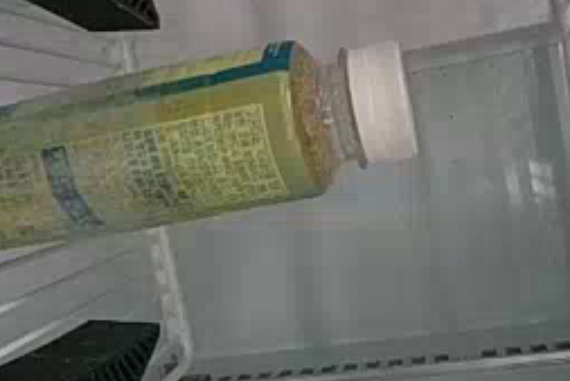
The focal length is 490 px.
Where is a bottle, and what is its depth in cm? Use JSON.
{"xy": [219, 136], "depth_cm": 15.1}
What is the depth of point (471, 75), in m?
0.31
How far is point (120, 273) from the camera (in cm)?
33.5
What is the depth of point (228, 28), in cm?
31.9
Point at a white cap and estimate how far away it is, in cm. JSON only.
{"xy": [375, 66], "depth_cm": 15.3}
